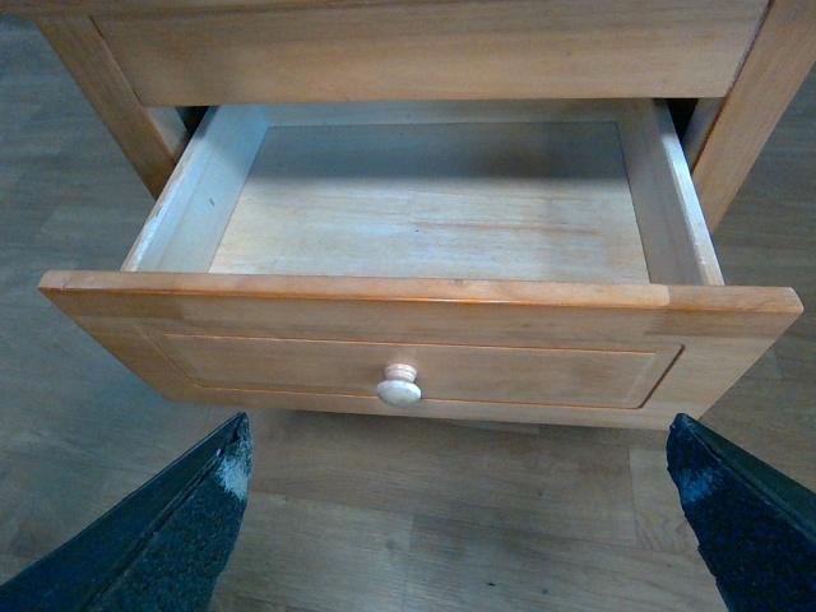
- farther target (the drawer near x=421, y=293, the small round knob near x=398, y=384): the small round knob
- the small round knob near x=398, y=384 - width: 21 mm
